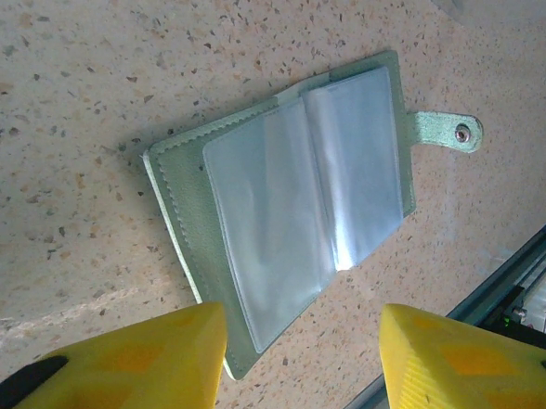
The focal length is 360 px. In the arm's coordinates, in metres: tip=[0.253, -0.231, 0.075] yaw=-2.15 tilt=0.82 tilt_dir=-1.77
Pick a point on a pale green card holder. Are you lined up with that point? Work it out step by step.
Pale green card holder: at (174, 161)
Going straight down, the gripper lands at: (195, 261)
Gap right in the picture ≈ -0.006 m
Gap up in the picture ≈ 0.037 m
Picture right, in the arm's axes = (cos(yaw), sin(yaw)) = (cos(-2.15), sin(-2.15)) = (-0.547, -0.837)
Picture up, in the arm's axes = (-sin(yaw), cos(yaw)) = (0.837, -0.547)
Move = gap right · picture right + gap up · picture up = -0.006 · (-0.547, -0.837) + 0.037 · (0.837, -0.547) = (0.034, -0.015) m
Target = tip + move = (0.253, -0.231) + (0.034, -0.015) = (0.287, -0.246) m
Distance to move = √(0.034² + (-0.015)²) = 0.037 m
Lined up (within 0.02 m)? 0.037 ≥ 0.02, so no
